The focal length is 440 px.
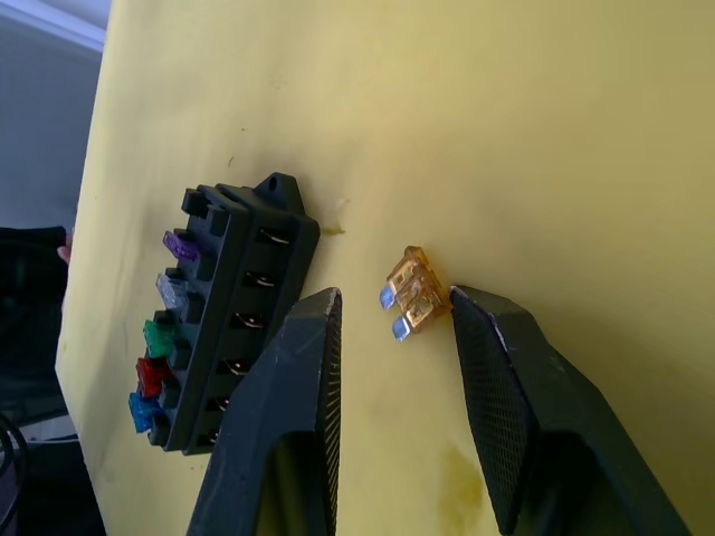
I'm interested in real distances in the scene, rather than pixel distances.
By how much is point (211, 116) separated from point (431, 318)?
0.182 metres

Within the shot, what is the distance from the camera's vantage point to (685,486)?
6.6 cm

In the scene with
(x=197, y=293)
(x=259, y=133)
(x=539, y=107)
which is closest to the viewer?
(x=539, y=107)

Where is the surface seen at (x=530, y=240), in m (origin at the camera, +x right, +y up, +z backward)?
(0.034, 0.005, -0.088)

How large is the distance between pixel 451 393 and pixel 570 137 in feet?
0.192

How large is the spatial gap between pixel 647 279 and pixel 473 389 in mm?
36

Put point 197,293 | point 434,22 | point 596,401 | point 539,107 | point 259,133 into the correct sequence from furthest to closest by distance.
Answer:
point 259,133, point 197,293, point 434,22, point 539,107, point 596,401

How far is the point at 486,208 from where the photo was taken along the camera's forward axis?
96 mm

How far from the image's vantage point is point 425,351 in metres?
0.106

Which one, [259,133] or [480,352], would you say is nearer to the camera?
[480,352]

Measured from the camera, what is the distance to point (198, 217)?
0.485ft

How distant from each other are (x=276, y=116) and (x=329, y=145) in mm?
42

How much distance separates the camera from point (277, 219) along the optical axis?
0.444 ft

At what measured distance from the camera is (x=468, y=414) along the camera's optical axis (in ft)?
0.302

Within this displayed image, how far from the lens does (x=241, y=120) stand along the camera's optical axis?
20.0 centimetres

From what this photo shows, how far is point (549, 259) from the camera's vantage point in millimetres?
84

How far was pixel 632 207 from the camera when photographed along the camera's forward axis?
74 millimetres

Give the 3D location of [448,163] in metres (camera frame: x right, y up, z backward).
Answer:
(0.022, 0.025, -0.106)

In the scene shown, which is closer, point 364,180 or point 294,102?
point 364,180

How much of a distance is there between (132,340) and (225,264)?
0.194m

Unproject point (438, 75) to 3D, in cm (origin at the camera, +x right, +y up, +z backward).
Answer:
(2.0, 4.9, -11.1)

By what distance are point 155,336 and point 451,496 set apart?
0.108 metres

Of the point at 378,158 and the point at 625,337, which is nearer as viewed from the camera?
the point at 625,337
